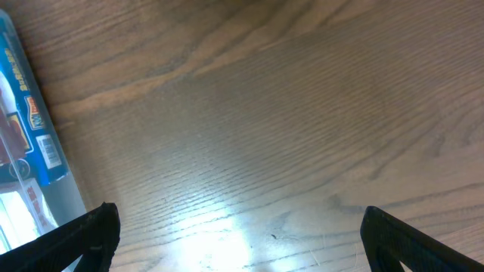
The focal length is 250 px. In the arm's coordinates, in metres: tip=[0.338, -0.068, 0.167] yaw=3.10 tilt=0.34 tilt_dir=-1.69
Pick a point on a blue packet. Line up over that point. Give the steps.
Blue packet: pixel (41, 165)
Going straight down, the gripper lands at: (236, 151)
Gap right in the image: about -0.192 m
Gap up in the image: about -0.010 m
Image right, in the arm's axes = (cos(yaw), sin(yaw)) = (cos(3.10), sin(3.10)) = (-0.999, 0.042)
Image up, in the arm's axes = (-sin(yaw), cos(yaw)) = (-0.042, -0.999)
Move = gap right * image right + gap up * image up = -0.192 * (-0.999, 0.042) + (-0.010) * (-0.042, -0.999) = (0.192, 0.002) m
Goal = tip + move = (0.338, -0.068) + (0.192, 0.002) = (0.530, -0.066) m
Distance to move = sqrt(0.192^2 + 0.002^2) = 0.192 m
Already lined up (within 0.02 m)? 0.192 >= 0.02, so no
